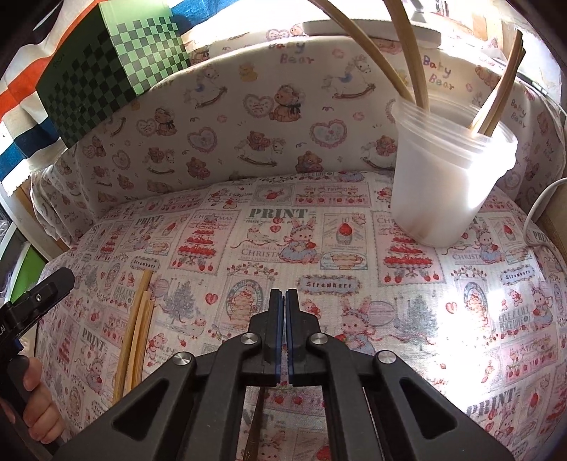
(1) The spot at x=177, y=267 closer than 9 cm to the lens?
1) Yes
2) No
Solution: 2) No
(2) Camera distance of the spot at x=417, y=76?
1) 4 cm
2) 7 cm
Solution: 2) 7 cm
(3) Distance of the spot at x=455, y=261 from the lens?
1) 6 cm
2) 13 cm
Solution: 2) 13 cm
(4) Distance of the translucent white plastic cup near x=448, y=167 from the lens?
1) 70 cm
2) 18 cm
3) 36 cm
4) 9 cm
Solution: 4) 9 cm
